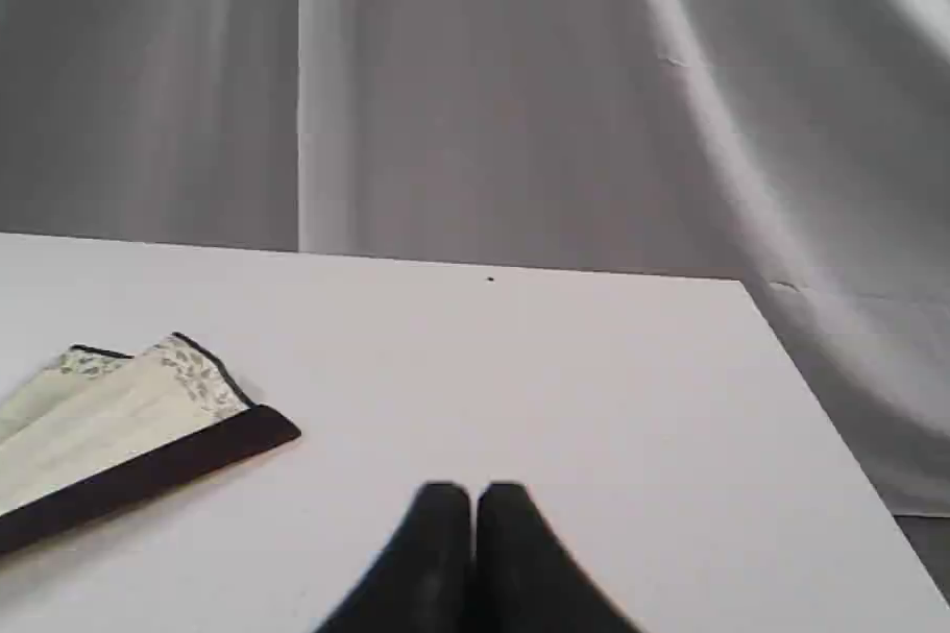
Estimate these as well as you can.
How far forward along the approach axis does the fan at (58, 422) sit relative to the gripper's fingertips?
32.2 centimeters

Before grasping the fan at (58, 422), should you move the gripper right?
Nope

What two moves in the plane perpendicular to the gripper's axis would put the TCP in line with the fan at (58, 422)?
19.7 centimeters left; 13.6 centimeters down

